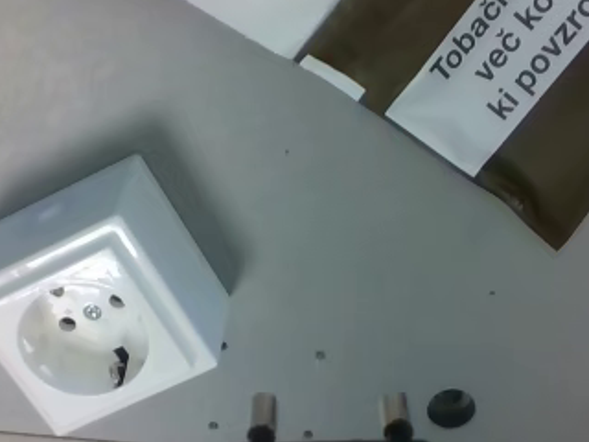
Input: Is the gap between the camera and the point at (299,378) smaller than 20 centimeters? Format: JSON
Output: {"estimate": false}
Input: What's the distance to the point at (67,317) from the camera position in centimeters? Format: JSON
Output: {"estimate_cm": 36.6}
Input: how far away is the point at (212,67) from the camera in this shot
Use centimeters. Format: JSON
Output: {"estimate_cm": 36.4}
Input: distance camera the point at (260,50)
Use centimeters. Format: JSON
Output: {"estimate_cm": 36.2}
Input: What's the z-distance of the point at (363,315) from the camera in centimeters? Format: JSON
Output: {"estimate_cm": 40.4}
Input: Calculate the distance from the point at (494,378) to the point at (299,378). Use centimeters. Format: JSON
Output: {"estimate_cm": 7.3}
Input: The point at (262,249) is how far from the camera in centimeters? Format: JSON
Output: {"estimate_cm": 39.2}
